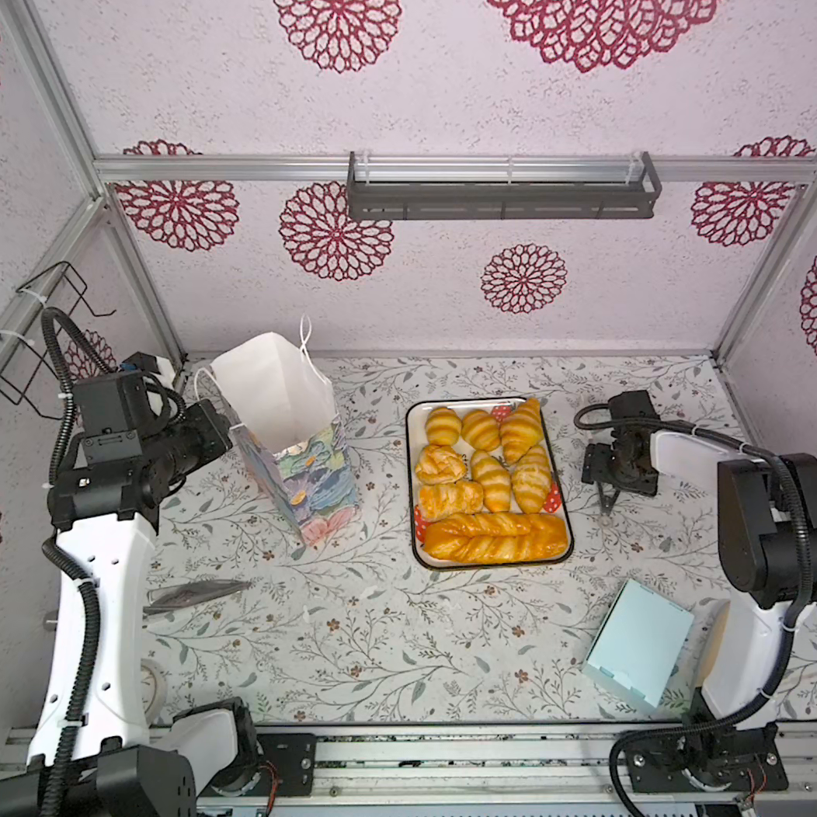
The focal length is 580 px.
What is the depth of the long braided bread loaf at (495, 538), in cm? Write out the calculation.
Real span ≈ 23.4 cm
Edges: (422, 538), (568, 538)
Apparent span = 568 - 422 = 146 px
Depth = focal length · real span / apparent span = 580 · 23.4 / 146 = 93.0 cm
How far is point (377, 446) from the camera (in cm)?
109.6
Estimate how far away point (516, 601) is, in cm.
90.2
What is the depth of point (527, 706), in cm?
80.8
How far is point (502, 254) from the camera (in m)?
1.104
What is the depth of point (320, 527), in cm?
93.5
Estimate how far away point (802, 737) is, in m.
0.792
